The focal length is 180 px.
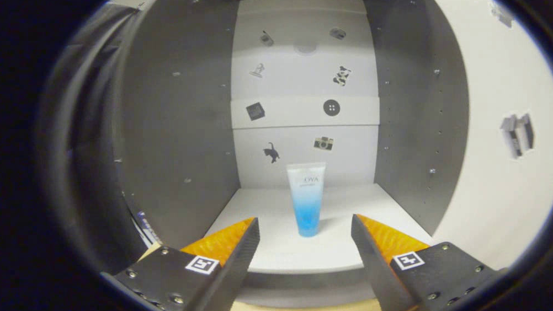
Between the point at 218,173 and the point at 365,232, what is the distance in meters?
0.285

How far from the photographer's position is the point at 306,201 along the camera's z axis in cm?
22.5

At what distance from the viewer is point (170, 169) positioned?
0.198 meters

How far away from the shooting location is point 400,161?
28.2 cm

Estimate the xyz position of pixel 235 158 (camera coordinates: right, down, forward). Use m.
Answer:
(-0.097, 0.009, 0.424)

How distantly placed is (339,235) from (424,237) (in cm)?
13.3

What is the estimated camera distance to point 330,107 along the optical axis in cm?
37.5

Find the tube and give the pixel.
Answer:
(306,199)

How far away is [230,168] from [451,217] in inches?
16.33

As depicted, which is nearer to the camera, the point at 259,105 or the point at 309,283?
the point at 309,283

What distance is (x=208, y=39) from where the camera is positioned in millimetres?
244

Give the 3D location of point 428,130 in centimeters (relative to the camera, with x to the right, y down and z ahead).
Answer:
(21.7, -4.1, 19.1)

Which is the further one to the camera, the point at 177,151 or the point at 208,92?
the point at 208,92

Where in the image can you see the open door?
[500, 137]

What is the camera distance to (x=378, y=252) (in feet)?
0.259

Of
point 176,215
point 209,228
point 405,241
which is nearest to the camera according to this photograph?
point 405,241

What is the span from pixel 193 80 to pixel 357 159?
38.7cm

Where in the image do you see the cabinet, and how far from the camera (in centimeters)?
[302, 81], 37.2 centimeters

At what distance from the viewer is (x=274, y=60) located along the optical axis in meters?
0.368

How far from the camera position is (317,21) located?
32.8 cm
